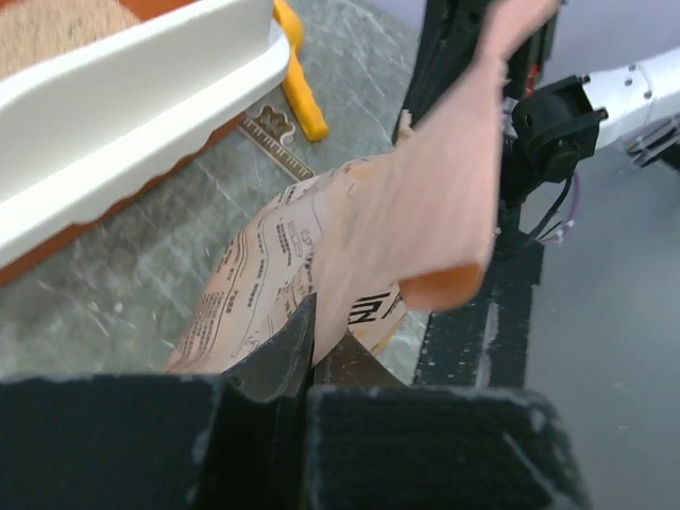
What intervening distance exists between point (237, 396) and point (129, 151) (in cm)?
27.1

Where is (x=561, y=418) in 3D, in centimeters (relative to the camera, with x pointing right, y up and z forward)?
(22.6, -16.3, 41.8)

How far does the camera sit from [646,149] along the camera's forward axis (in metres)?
0.692

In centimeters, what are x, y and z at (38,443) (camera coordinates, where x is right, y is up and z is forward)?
(-2.3, -1.4, 3.1)

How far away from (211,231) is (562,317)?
0.402 metres

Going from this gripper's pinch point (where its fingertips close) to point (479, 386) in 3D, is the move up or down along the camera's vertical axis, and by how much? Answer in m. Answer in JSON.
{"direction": "down", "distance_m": 0.107}

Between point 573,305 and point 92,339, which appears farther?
point 573,305

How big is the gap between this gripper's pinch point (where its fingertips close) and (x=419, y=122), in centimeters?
14.7

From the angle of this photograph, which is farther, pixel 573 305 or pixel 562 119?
pixel 573 305

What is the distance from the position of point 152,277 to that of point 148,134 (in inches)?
4.90

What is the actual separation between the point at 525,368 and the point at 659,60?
328 mm

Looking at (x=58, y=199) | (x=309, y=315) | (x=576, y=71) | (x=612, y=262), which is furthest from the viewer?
(x=576, y=71)

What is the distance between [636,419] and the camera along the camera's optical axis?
1.485 feet

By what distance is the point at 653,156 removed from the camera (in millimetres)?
696

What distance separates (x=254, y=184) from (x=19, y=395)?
0.402m

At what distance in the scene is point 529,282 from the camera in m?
0.488

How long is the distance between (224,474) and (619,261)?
663mm

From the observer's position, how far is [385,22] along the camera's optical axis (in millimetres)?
638

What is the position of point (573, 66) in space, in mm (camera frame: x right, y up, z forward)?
(380, 310, 667)

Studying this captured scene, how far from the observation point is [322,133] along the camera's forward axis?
0.465m

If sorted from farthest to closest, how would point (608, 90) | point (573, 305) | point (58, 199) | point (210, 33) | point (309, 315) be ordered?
point (573, 305) > point (608, 90) > point (210, 33) > point (58, 199) > point (309, 315)

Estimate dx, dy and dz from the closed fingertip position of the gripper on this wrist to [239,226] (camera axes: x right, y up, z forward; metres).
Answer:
(-0.088, 0.047, 0.247)

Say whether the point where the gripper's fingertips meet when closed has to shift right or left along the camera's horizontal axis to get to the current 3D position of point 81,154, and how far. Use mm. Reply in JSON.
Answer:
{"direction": "left", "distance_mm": 150}

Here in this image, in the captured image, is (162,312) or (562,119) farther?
(562,119)

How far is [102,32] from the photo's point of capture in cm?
40.8

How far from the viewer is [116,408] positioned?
0.107 feet

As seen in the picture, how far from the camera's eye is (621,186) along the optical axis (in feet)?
2.155
